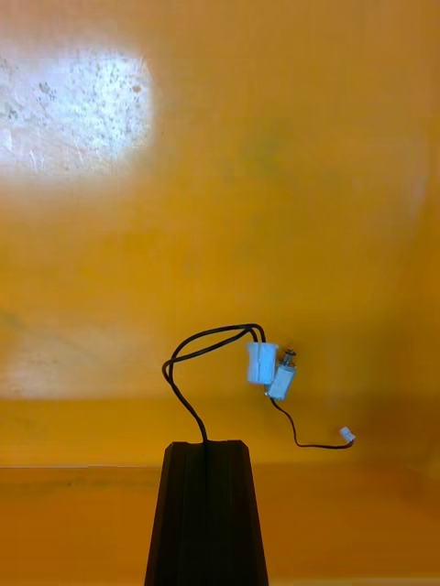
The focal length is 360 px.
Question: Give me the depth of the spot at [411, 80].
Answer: The depth is 0.160 metres.

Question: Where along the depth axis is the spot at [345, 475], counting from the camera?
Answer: The camera is 0.224 metres from the spot at [345, 475].

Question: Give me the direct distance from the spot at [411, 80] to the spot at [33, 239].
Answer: Around 0.191 metres.

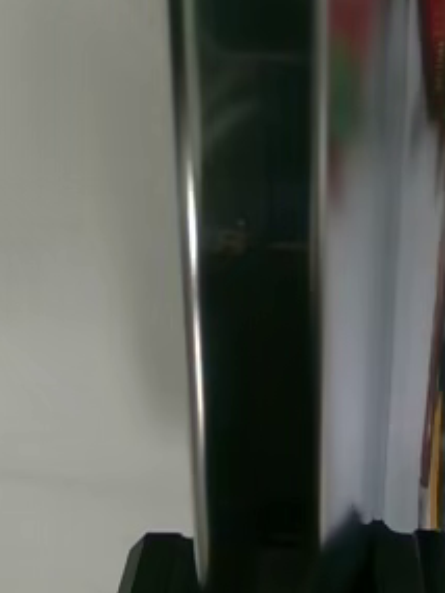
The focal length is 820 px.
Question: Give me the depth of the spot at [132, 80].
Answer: The depth is 0.098 metres.

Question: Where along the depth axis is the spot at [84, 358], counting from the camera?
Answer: The camera is 0.120 metres from the spot at [84, 358].

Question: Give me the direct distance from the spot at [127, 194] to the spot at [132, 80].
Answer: Around 0.015 metres.

